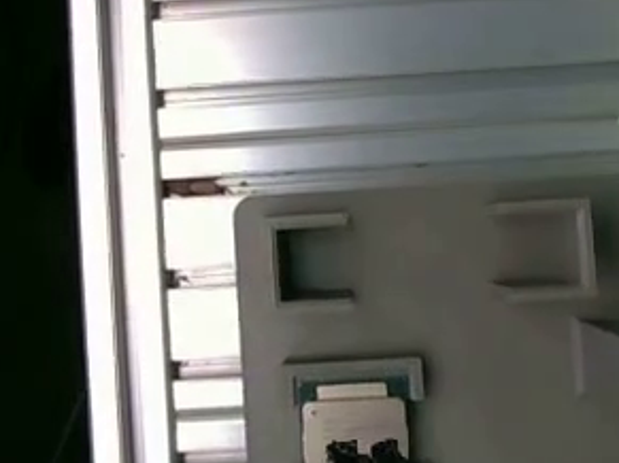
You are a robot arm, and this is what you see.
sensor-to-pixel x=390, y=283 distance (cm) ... 36.5
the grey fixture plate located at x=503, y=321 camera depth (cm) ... 36.5
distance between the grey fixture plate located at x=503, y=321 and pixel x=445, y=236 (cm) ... 4.4
